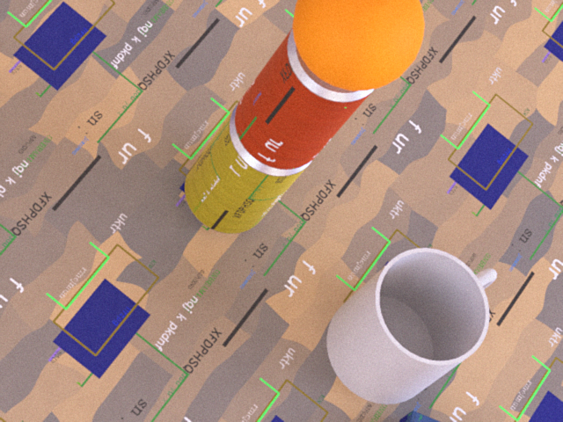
Along the camera's viewing axis, the mug at (417, 316) is 1.44 m out.
Along the camera's viewing axis, the point at (216, 176) is 1.35 m out.
By my estimate, the point at (347, 113) is 1.24 m from the camera.
The point at (249, 136) sits 1.29 m from the camera.
The point at (492, 271) appears at a camera distance of 1.39 m.
The estimated depth of the point at (491, 287) from the camera is 1.48 m.
The camera is separated from the point at (293, 170) by 1.32 m.
